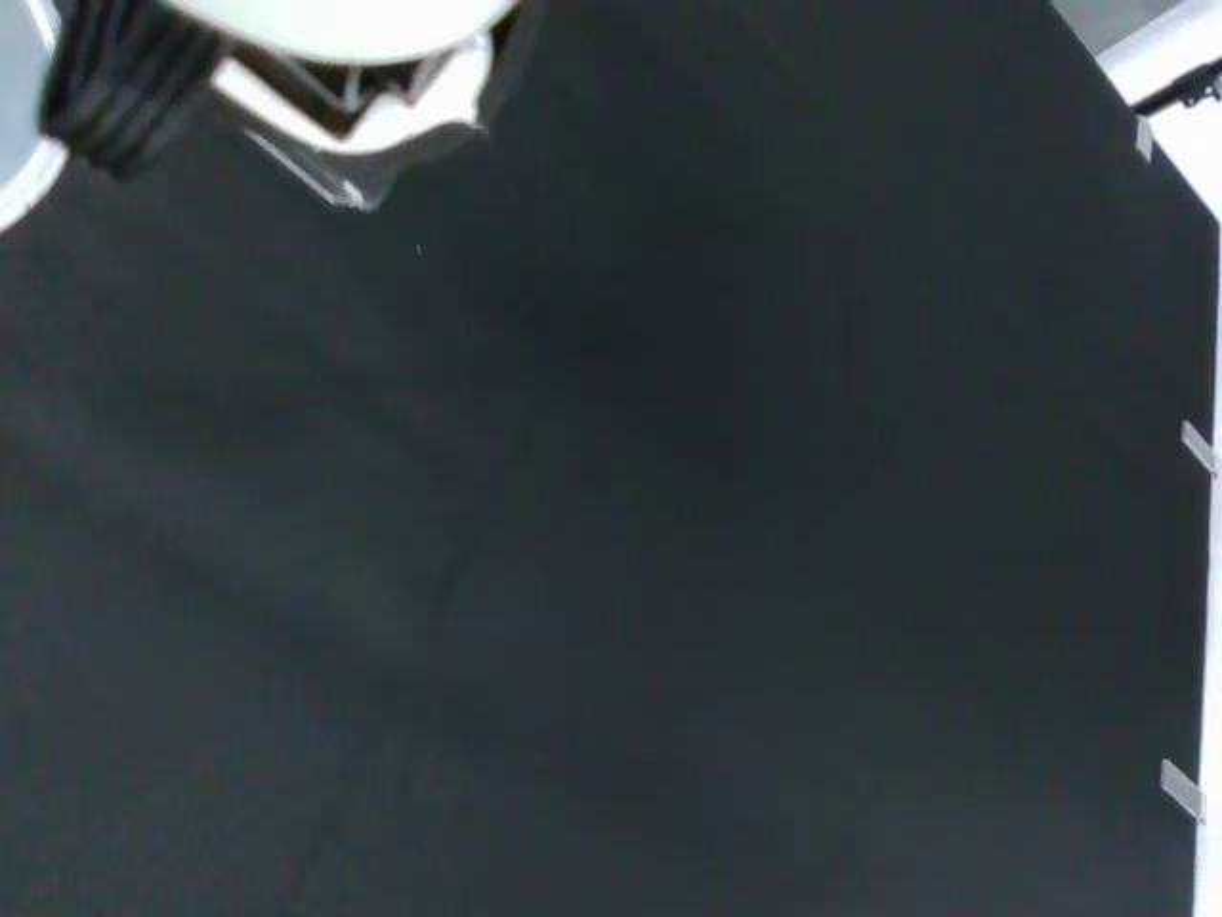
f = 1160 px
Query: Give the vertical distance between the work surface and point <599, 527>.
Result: 0.0 cm.
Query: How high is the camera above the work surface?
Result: 34.3 cm.
